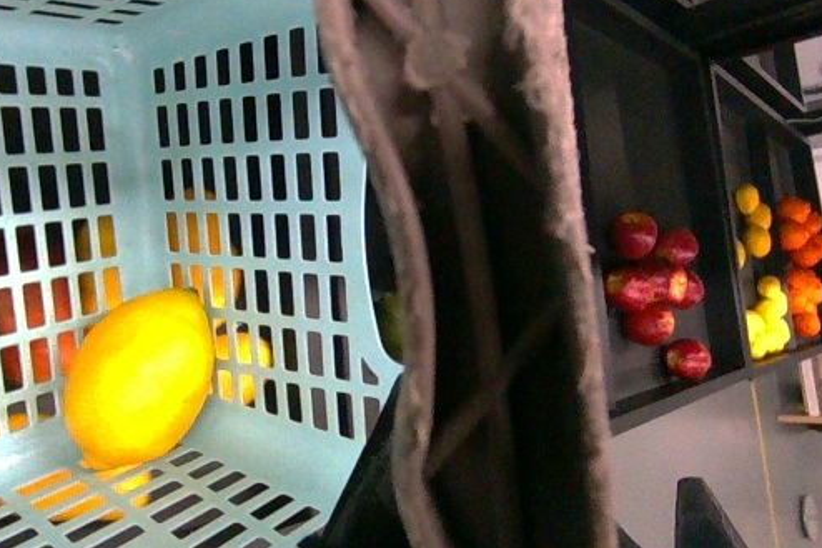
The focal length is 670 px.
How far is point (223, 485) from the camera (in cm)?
29.8
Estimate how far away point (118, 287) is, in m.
0.329
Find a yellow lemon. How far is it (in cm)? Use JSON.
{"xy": [140, 377], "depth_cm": 30.2}
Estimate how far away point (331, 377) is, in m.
0.295
